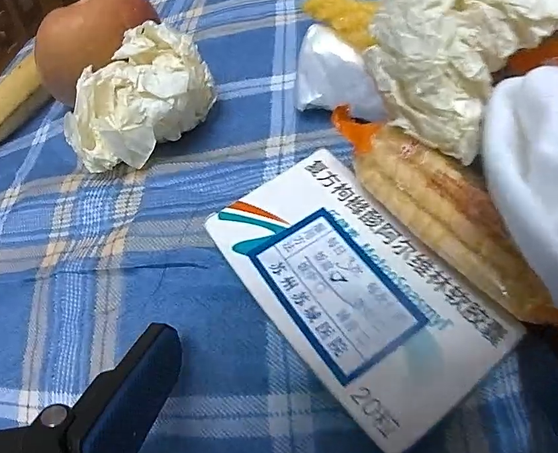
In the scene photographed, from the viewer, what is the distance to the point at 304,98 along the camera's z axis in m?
0.166

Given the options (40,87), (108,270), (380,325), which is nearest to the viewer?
(380,325)

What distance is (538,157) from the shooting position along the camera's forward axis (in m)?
0.062

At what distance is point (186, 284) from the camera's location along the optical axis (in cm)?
13.9

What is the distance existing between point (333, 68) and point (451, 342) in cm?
11.2

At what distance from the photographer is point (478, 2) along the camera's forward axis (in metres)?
0.083

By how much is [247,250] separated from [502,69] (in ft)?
0.285

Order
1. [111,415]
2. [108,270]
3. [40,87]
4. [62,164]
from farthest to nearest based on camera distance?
1. [40,87]
2. [62,164]
3. [108,270]
4. [111,415]

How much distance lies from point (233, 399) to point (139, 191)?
0.096m

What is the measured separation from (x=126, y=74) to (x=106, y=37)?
0.137 ft

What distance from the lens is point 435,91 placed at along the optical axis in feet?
0.281

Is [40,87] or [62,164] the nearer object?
[62,164]

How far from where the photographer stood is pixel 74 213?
0.170 m

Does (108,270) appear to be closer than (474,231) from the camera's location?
No

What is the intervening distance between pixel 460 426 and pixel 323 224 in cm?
7.1

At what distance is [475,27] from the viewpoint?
3.31 inches

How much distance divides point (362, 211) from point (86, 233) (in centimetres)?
11.7

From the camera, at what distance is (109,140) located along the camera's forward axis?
0.159 metres

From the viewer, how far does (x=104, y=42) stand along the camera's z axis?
0.172 m

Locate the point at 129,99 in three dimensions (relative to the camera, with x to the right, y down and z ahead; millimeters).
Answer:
(-62, -50, 153)

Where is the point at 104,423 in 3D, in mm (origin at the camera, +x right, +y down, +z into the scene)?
(-39, 41, 74)

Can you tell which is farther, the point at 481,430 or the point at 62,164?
the point at 62,164

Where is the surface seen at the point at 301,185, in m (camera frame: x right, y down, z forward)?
(0.007, -0.013, 0.129)
